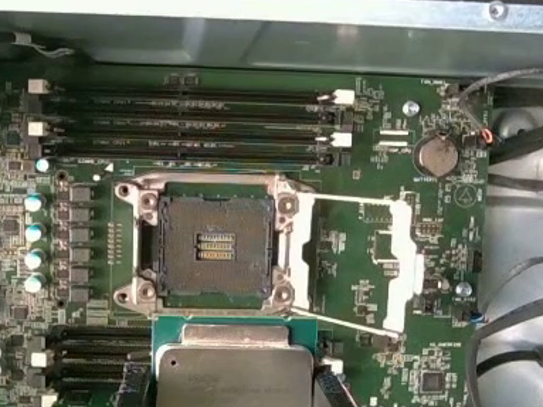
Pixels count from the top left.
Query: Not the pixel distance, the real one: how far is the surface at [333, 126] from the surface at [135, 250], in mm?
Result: Roughly 119mm in a straight line.
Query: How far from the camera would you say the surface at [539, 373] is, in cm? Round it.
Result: Looks like 35cm.
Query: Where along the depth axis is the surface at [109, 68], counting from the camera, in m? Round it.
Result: Roughly 0.28m from the viewpoint.
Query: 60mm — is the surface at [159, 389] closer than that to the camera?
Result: No
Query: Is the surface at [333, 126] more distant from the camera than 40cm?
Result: No
